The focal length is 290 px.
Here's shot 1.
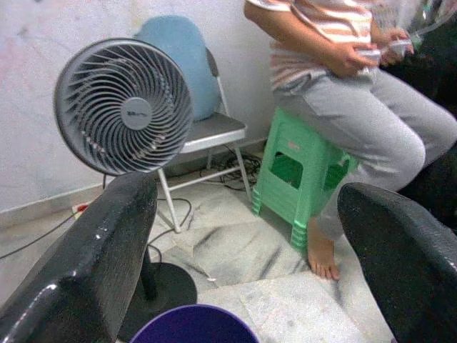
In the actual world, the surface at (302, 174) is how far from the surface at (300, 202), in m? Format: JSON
{"value_m": 0.107}
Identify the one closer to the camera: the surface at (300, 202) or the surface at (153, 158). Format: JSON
{"value": "surface at (153, 158)"}
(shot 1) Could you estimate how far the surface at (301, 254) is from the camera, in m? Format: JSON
{"value_m": 1.123}
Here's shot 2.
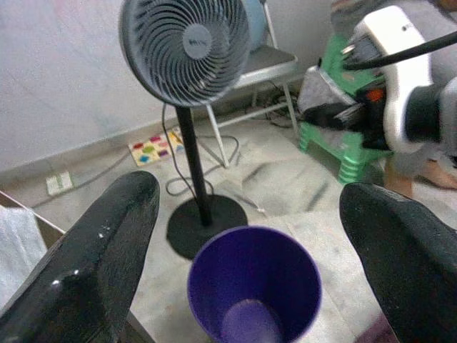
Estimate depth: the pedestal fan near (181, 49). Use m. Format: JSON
{"value_m": 0.545}
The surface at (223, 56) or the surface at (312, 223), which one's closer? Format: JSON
{"value": "surface at (223, 56)"}
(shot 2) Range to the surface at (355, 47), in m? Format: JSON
{"value_m": 0.219}
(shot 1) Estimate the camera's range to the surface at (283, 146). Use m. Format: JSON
{"value_m": 1.122}
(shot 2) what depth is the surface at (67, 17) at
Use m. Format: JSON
{"value_m": 1.026}
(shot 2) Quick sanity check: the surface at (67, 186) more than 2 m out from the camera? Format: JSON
{"value": false}
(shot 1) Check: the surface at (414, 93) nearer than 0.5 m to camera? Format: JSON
{"value": false}
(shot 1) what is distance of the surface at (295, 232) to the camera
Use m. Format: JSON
{"value_m": 1.122}
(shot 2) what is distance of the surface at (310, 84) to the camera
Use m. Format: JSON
{"value_m": 0.286}
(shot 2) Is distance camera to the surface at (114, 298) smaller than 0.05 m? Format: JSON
{"value": false}
